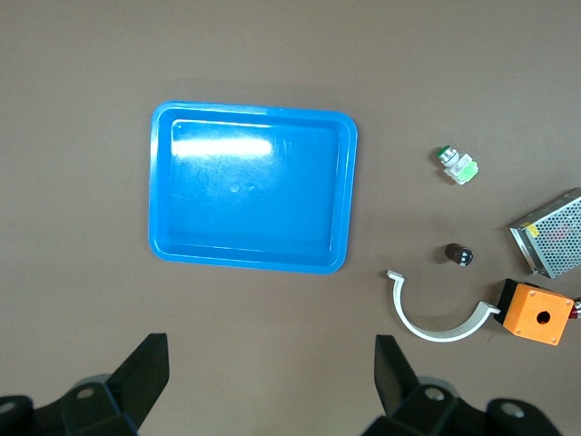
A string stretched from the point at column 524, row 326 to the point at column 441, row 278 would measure 14.0 cm.
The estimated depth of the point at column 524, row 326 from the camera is 55.3 cm.
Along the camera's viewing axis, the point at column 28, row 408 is 10.0 cm out.
